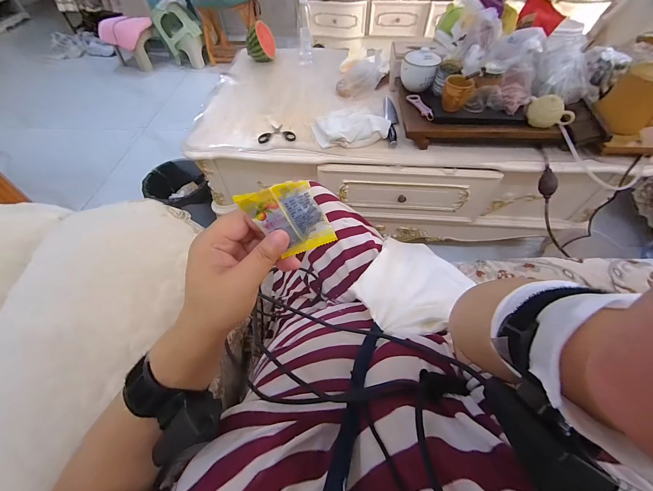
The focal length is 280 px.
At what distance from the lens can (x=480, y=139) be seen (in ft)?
2.761

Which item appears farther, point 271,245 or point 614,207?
point 614,207

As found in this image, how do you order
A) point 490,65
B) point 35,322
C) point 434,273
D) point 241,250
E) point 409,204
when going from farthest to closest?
point 409,204
point 490,65
point 434,273
point 35,322
point 241,250

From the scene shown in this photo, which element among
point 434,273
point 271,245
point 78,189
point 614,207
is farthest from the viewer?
point 78,189

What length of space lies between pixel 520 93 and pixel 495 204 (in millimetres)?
357

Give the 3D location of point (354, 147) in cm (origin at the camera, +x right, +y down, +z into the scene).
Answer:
(8.8, -30.5, 87.6)

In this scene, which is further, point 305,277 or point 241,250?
point 305,277

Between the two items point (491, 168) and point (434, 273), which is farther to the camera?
point (491, 168)

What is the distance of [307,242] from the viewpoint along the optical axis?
0.834ft

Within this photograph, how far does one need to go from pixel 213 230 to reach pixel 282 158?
2.367 feet

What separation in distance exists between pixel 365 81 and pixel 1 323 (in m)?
1.093

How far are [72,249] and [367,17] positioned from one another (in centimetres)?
265.6

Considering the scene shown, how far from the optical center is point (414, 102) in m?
0.915

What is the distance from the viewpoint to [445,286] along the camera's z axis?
53.0 cm

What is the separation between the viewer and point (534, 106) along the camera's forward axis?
820 mm

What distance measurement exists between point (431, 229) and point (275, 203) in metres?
1.049

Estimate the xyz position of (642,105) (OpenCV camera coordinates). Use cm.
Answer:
(89.3, -39.3, 79.3)

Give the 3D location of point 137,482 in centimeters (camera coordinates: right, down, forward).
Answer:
(-17.7, 22.1, 26.3)

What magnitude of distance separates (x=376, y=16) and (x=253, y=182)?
2.065 m

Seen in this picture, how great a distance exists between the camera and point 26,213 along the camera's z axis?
457mm

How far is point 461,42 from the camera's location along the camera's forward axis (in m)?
0.988

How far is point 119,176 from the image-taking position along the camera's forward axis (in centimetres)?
175.9

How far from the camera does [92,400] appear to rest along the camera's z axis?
329 millimetres
